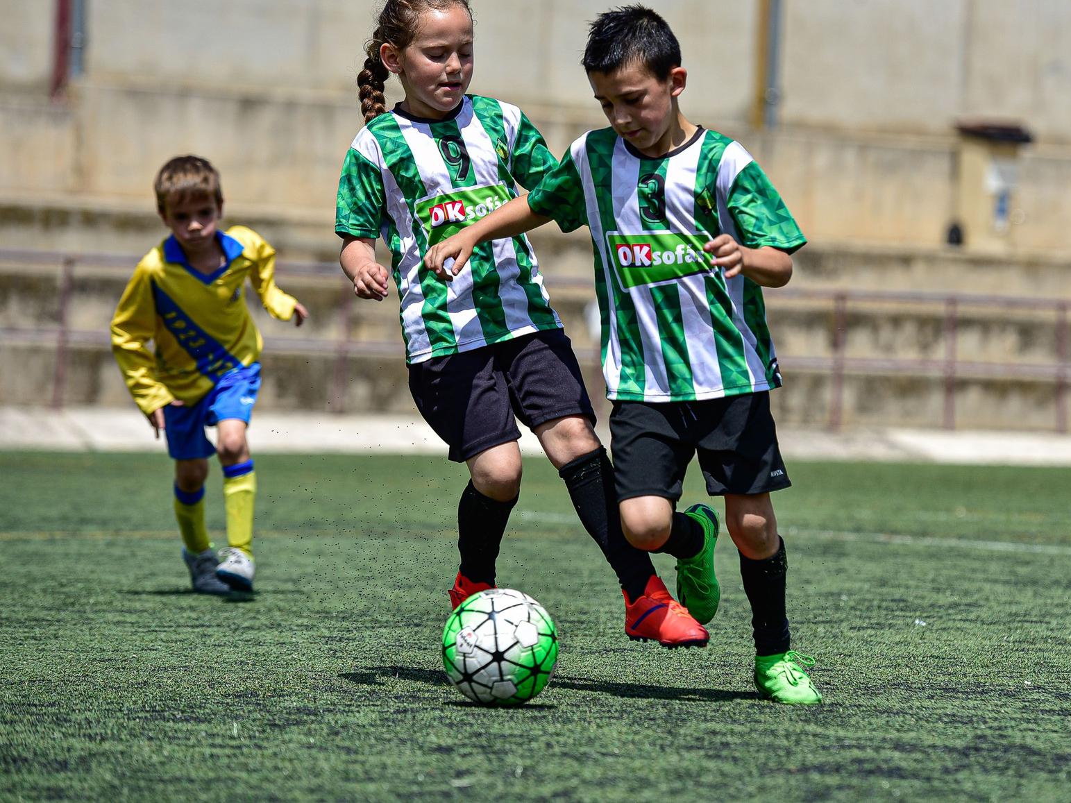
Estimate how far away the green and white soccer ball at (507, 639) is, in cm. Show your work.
Endpoints: (441, 647), (559, 647)
Real size ≈ 26.0 cm
Size in the image = 559 - 441 = 118 px
Focal length ≈ 3420 px
Depth = focal length · real size / size in the image = 3420 · 26.0 / 118 = 753.6 cm
